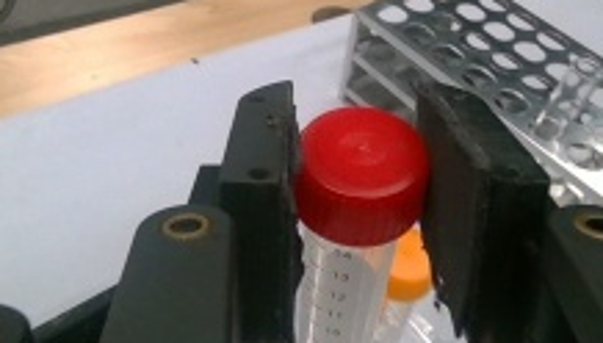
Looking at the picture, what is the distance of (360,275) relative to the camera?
10.8 centimetres

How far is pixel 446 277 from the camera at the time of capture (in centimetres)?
9.1

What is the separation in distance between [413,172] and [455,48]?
0.268 metres

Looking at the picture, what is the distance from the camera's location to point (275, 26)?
50.1 centimetres

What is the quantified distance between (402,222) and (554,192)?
0.226 meters

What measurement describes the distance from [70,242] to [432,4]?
25.5 cm

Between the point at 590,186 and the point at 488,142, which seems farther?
the point at 590,186

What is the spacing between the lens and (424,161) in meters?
0.098

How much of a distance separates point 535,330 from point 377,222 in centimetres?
2.7

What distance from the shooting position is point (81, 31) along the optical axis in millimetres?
467

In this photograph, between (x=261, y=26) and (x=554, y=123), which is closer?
(x=554, y=123)

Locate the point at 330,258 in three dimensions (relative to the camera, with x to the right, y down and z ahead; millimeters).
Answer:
(5, 15, 103)

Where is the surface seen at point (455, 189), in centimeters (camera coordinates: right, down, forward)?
(2.2, 0.2, 8.7)

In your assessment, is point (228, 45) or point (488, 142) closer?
point (488, 142)

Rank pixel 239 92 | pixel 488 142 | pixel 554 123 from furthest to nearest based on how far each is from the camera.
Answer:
pixel 239 92 > pixel 554 123 > pixel 488 142

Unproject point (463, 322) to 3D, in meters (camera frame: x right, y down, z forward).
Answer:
(0.022, 0.021, 0.086)

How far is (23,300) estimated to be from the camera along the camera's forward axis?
0.947 feet

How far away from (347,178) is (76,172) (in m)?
0.287

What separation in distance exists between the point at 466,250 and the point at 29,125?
343mm

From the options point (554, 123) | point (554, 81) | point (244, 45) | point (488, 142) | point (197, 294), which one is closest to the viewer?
point (197, 294)

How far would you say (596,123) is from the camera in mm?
310

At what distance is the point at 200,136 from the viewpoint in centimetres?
37.6

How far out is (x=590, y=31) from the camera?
0.514 m
